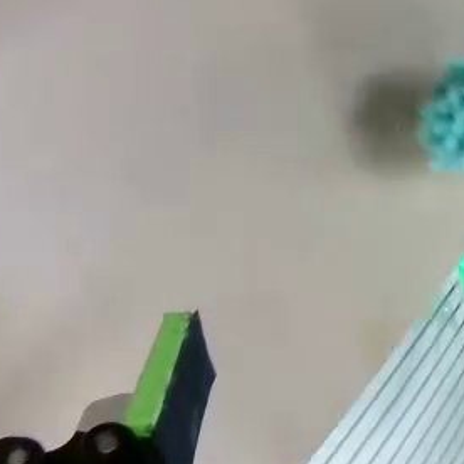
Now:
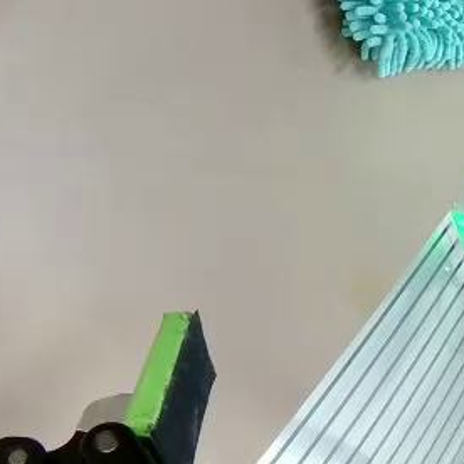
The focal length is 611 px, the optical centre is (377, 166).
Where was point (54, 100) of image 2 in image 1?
[79, 131]
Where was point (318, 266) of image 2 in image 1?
[337, 314]
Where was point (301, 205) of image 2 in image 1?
[323, 251]
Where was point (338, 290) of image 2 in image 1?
[354, 338]
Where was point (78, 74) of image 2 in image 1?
[105, 105]
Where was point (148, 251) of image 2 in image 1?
[170, 296]
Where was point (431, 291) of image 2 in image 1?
[430, 333]
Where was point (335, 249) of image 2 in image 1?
[353, 296]
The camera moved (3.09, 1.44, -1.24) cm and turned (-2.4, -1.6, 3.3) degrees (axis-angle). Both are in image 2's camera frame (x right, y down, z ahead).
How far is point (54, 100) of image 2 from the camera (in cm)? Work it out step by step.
Match in image 1: (79, 131)
Lens distortion: too large to triangulate
Depth by eye ≈ 28.6 cm
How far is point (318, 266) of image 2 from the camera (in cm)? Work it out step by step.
Match in image 1: (337, 314)
Lens distortion: small
Corrected for the turn = (337, 314) rotated by (2.4, 1.6, -3.3) degrees = (362, 289)
Disparity in x = 362 - 318 = 44 px
Pixels from centre = 362 - 377 = -15 px
Depth = (focal length × move right - pixels from centre × move ahead) / disparity = (611 × 3.09 - (-15) × (-1.24)) / 44 = (1887.99 - 18.6) / 44 = 1869.39 / 44 = 42.5 cm
